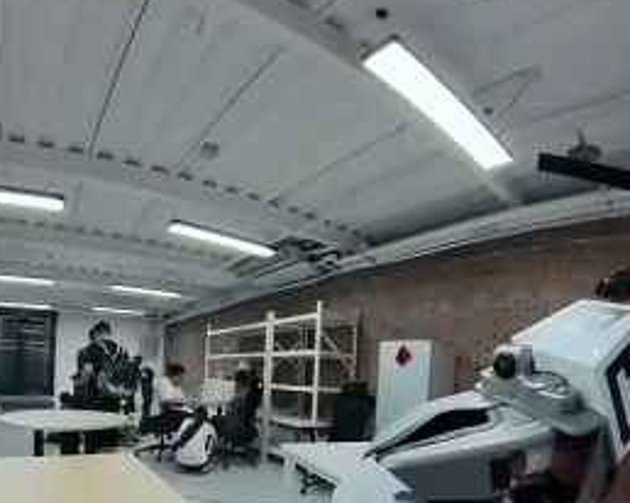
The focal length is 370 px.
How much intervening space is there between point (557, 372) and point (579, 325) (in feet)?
0.133

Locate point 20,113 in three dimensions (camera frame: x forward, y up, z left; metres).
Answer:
(2.335, 1.197, 2.057)

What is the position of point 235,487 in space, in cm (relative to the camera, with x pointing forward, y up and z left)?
(308.7, -232.4, 76.7)

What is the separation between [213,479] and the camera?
3264 mm

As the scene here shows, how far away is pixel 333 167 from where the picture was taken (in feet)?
11.170

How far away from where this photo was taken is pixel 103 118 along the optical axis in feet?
8.506

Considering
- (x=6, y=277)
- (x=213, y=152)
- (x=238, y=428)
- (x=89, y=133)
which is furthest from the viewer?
(x=6, y=277)

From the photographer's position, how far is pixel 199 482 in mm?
3118

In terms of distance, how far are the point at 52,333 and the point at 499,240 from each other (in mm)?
6611

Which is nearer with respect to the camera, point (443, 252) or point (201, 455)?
point (201, 455)

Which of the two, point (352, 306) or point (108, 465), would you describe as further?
point (352, 306)

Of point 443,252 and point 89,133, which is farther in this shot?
point 443,252

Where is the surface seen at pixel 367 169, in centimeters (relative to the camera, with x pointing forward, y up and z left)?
(341.9, 72.1, -45.7)

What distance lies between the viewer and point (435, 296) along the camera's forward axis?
399.3 cm

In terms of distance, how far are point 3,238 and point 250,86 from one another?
12.580 feet

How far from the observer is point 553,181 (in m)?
3.235

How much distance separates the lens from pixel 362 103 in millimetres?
2638

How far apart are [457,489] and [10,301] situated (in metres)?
7.101

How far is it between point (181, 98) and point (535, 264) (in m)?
3.179

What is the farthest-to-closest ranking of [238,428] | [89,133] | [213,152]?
[238,428], [213,152], [89,133]

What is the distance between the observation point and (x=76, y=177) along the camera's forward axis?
286.4 cm

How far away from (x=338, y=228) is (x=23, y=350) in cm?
545.6

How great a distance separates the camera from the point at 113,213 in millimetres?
4150
